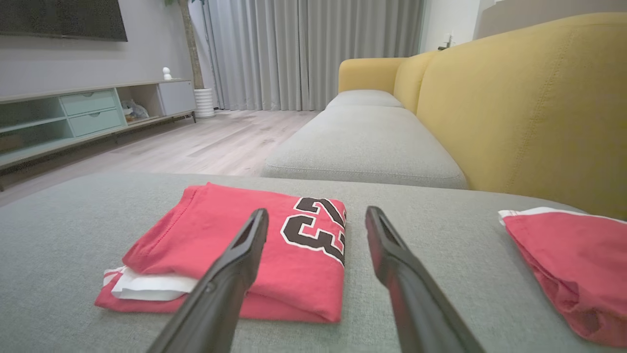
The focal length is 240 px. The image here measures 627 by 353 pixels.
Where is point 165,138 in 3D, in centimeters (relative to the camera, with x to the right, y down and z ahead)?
(-144.9, -56.6, 233.1)

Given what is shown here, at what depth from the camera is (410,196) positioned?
390mm

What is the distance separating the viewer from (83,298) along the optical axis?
0.22m

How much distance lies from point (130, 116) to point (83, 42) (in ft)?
2.23

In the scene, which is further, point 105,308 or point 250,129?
point 250,129

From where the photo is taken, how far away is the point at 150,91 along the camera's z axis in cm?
238.6

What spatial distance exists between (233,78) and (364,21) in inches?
80.37

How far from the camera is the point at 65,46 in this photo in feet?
5.97

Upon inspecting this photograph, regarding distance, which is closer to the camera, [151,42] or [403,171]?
[403,171]

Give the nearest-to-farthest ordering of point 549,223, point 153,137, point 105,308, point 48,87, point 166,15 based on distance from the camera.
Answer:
point 105,308, point 549,223, point 48,87, point 153,137, point 166,15

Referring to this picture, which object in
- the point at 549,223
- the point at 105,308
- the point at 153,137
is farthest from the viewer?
the point at 153,137

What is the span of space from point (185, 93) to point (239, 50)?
1.28 m

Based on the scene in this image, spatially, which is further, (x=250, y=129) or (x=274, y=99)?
(x=274, y=99)

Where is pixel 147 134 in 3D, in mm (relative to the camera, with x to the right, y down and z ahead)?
(-1710, -631, 2441)

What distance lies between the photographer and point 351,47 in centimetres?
321.3

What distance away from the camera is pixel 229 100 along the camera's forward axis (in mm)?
3839

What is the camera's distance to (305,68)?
11.279 feet

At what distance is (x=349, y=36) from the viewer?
316.2 cm

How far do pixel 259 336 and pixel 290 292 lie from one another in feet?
0.14

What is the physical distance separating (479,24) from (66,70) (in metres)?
3.04

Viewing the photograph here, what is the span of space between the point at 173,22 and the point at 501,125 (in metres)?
3.69

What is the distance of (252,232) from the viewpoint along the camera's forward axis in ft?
0.31

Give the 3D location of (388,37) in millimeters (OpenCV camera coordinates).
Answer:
(964, -2048, 3077)
